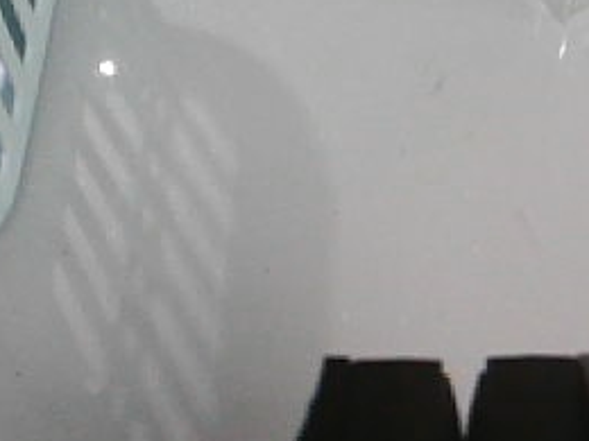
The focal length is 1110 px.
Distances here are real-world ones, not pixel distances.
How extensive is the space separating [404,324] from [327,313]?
0.95 inches

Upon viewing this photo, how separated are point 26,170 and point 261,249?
82 millimetres

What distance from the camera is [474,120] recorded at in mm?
371

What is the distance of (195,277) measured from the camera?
0.358 meters

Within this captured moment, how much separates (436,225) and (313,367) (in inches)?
2.35

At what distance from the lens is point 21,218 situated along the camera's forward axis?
0.370 metres

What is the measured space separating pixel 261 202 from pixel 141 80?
6.2 cm

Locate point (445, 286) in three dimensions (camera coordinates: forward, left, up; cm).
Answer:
(34.9, -4.7, -2.1)

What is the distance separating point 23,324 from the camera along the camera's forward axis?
1.170ft

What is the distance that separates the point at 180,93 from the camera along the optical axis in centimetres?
38.4

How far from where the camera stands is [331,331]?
34.7 centimetres

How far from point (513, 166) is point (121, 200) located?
128 millimetres

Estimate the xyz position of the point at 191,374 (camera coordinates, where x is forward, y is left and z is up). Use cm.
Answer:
(34.6, 3.0, -4.6)

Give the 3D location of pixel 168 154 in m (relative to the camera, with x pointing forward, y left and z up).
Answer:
(0.375, 0.041, 0.022)

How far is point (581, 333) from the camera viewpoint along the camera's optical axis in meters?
0.340

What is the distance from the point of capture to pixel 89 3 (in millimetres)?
401

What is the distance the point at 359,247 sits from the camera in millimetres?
357

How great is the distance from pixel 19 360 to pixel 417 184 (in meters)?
0.133
